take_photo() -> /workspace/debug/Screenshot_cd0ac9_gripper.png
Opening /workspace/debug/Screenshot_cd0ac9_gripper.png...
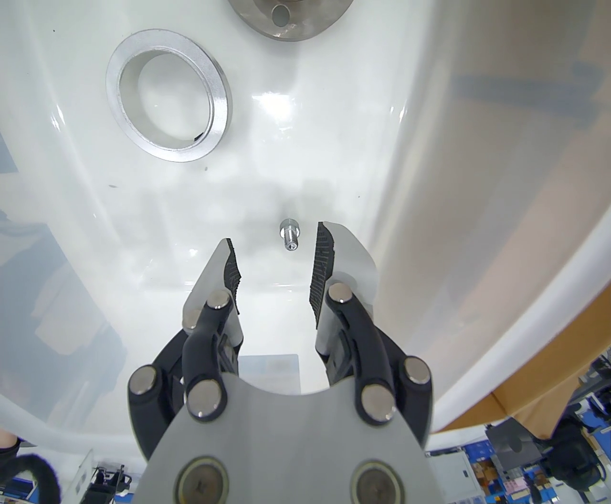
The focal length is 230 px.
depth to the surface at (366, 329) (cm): 7.4
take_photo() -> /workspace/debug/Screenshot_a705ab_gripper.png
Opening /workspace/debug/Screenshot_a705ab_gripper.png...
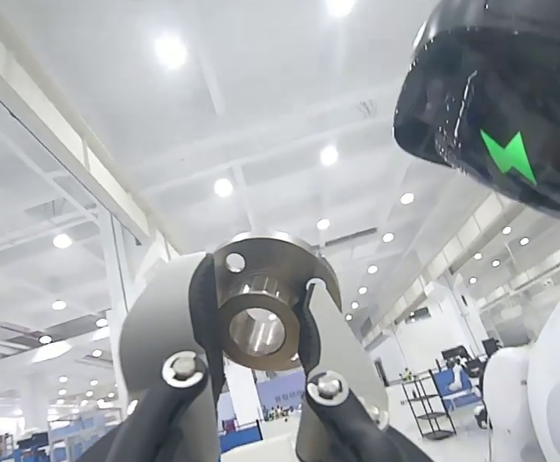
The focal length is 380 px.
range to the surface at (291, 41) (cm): 449.4
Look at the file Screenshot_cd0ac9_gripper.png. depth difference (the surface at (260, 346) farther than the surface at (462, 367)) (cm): 14.7
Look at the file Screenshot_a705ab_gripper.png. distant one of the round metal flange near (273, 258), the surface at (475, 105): surface at (475, 105)
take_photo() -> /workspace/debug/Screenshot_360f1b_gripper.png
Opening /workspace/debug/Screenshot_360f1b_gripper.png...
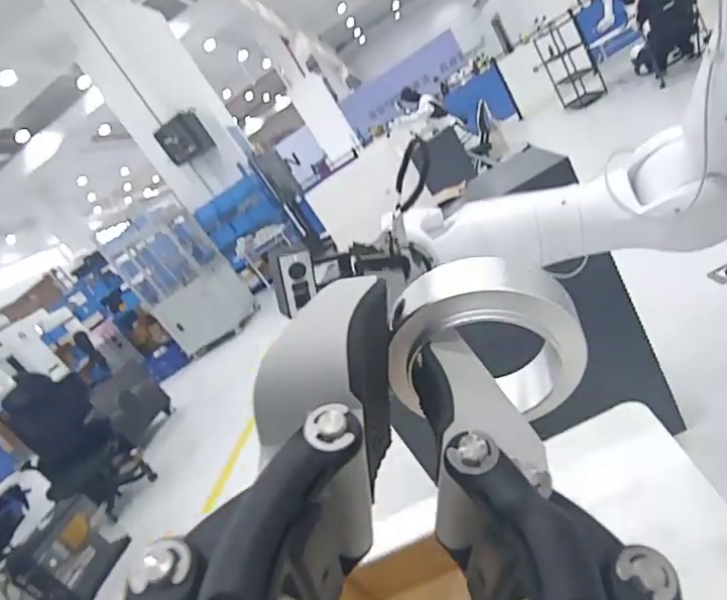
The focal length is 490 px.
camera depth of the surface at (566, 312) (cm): 11.6
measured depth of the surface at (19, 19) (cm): 506.0
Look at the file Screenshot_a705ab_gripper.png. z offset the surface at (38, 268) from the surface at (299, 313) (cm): 584.9
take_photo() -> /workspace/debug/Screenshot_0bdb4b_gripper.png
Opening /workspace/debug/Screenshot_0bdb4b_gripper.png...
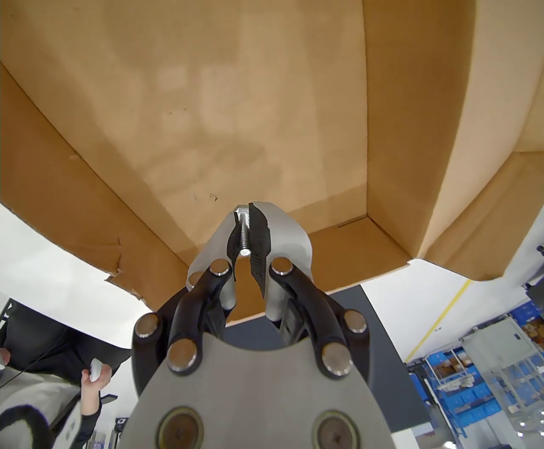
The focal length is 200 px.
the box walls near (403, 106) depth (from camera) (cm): 11.2
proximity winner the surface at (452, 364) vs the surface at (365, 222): surface at (365, 222)
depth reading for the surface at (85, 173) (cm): 13.7
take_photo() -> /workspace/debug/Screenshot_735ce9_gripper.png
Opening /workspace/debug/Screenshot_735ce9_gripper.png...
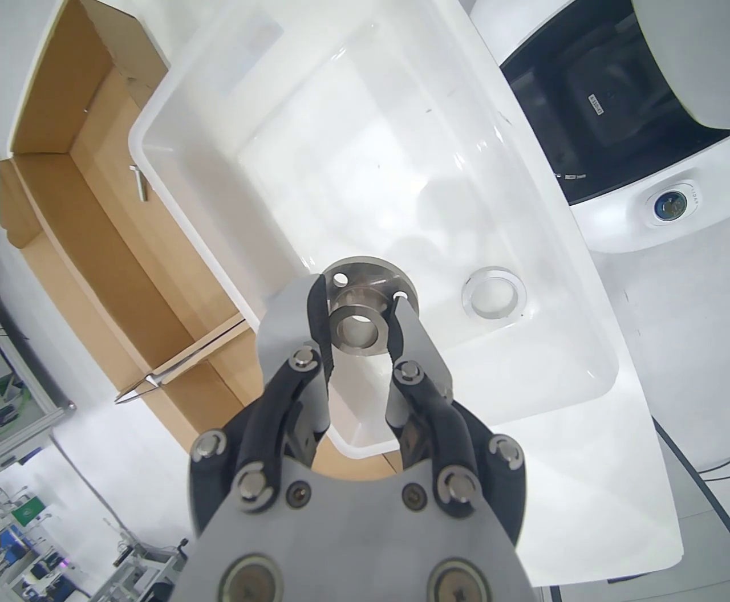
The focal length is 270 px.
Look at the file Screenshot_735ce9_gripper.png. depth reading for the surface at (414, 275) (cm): 25.1
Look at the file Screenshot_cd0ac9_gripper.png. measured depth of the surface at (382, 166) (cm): 12.8
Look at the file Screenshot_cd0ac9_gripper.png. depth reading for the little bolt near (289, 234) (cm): 13.8
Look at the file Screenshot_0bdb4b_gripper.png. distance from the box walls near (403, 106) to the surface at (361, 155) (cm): 5.4
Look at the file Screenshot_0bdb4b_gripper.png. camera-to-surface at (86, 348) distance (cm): 79.5
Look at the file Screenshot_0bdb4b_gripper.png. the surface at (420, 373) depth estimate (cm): 438.3
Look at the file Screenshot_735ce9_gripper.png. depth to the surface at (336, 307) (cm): 13.2
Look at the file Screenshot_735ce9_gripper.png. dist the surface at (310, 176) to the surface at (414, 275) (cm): 13.3
